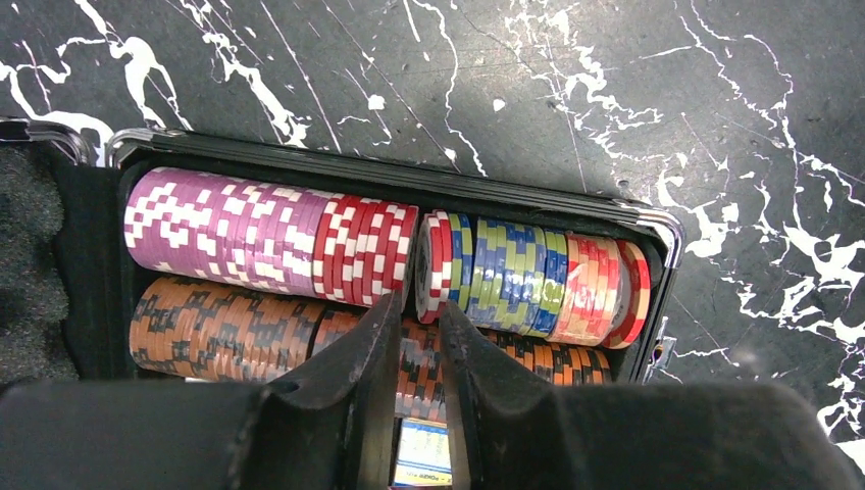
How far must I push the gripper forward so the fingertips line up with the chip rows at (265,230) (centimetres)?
I'd say 1.7cm.
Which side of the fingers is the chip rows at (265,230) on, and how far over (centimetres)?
5.1cm to the left, roughly.
